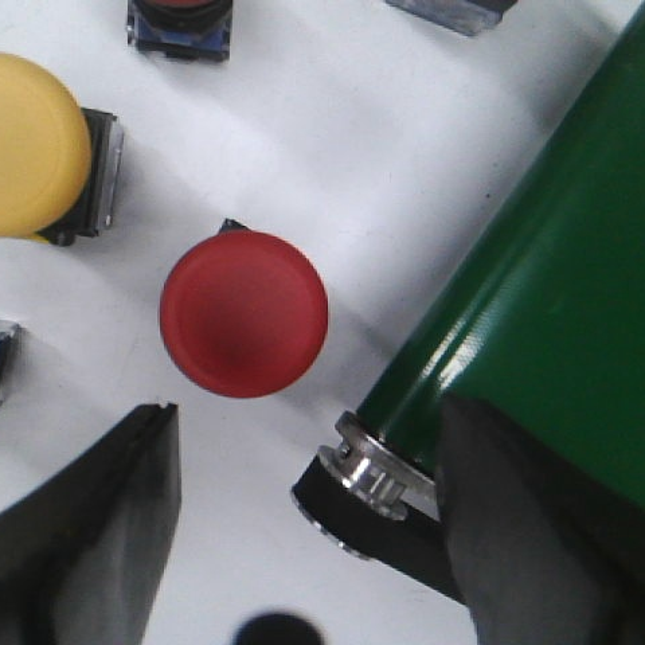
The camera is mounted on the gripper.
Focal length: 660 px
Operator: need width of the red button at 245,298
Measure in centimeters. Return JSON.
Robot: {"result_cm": 3.7}
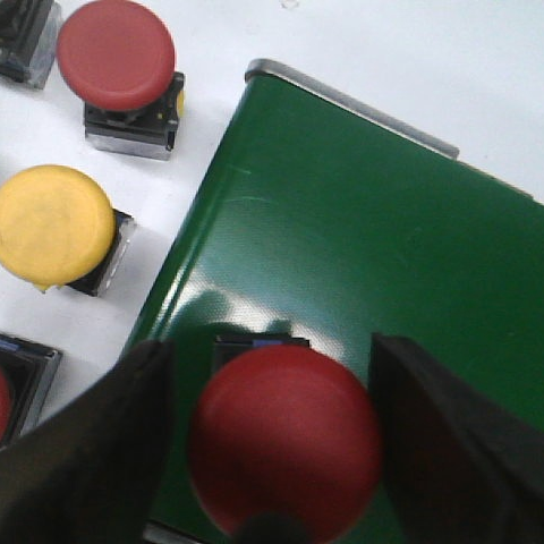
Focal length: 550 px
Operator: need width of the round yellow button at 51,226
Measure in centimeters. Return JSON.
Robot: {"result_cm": 3.7}
